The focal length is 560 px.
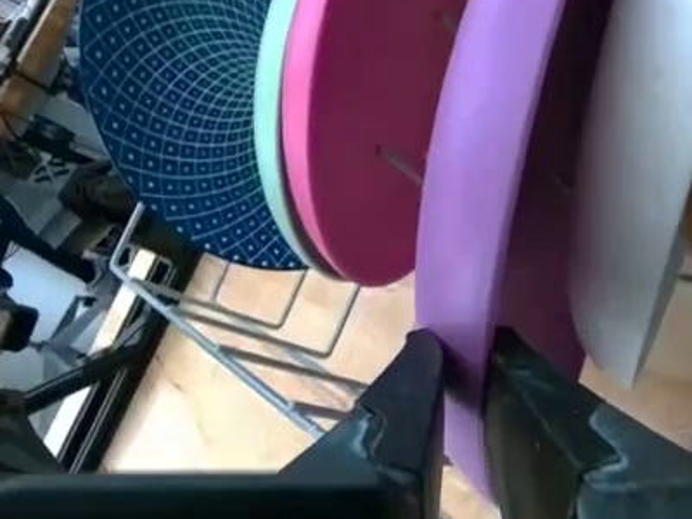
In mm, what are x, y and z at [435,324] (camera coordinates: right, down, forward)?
(16, 11, 98)

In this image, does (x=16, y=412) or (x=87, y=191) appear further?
(x=87, y=191)

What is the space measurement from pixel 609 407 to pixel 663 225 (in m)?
0.05

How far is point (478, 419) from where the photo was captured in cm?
9.7

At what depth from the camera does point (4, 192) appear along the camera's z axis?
58.9 cm

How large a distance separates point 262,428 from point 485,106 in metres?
0.43

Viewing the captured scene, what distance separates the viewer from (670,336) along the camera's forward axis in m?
0.26

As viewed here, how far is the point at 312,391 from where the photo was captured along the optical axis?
446 mm

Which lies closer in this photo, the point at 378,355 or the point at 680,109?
the point at 680,109

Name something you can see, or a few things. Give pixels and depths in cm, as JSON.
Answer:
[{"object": "purple plate", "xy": [493, 173], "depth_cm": 8.3}]

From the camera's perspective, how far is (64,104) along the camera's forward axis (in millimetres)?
1961

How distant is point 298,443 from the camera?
1.431 feet

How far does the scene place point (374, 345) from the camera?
41.3 cm

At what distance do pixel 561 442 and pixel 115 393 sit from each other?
67.9 centimetres

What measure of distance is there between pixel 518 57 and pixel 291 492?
0.07 m

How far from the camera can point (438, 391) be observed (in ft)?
0.26

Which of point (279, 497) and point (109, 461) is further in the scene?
point (109, 461)

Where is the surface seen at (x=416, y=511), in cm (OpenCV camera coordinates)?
(0.7, 2.4, 5.3)
